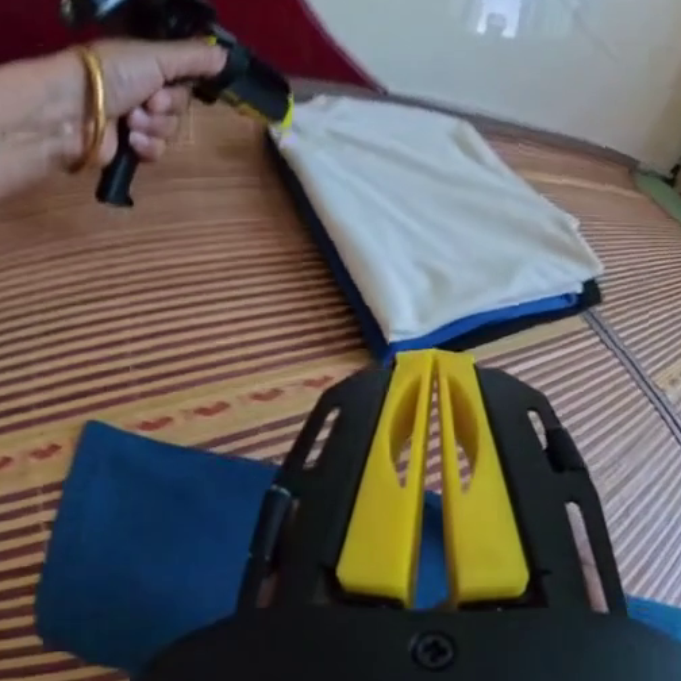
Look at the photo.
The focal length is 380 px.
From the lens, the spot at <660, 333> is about 38.5 cm away.
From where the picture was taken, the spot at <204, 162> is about 40.2 cm away.
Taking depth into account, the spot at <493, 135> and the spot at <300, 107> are 38.9 cm apart.
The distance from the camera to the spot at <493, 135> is 60.4 cm.
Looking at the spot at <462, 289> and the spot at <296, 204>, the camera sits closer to the spot at <462, 289>.
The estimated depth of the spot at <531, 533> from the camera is 5.8 cm.
